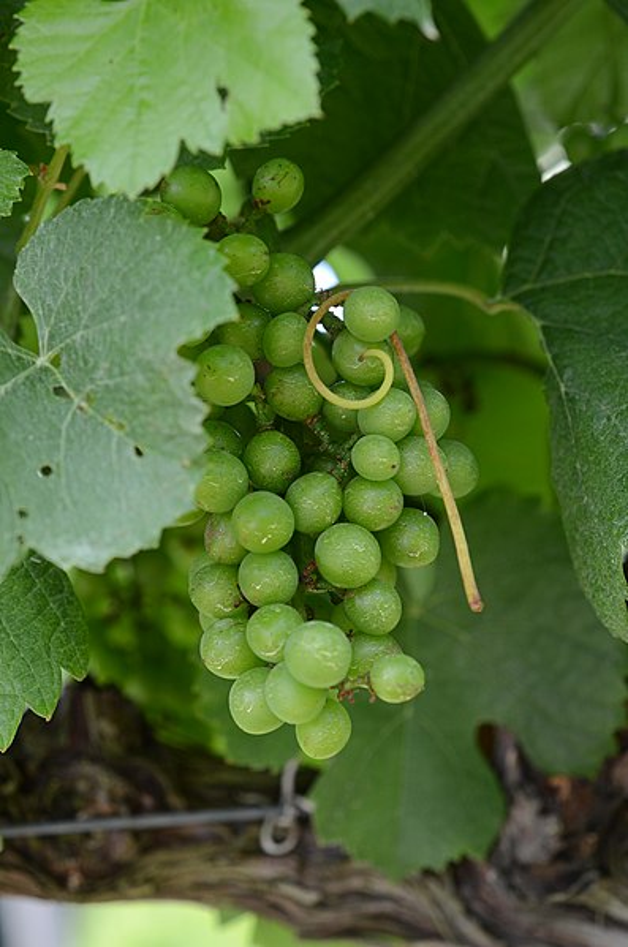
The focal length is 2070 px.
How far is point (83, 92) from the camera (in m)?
0.466
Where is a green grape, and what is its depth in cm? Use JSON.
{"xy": [318, 653], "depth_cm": 44.9}
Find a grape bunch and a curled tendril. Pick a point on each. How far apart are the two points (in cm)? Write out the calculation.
Grape bunch: pixel (309, 481), depth ≈ 48.0 cm
Curled tendril: pixel (366, 354), depth ≈ 48.4 cm
Gap across the image ≈ 3.2 cm
Depth gap = 48.4 − 48.0 = 0.4 cm
Total distance = √(gap across the image² + depth gap²) = √(3.2² + 0.4²) = 3.2 cm
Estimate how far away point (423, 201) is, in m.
0.717
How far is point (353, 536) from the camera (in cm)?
47.2
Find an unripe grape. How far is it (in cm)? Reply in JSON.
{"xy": [192, 193], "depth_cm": 48.5}
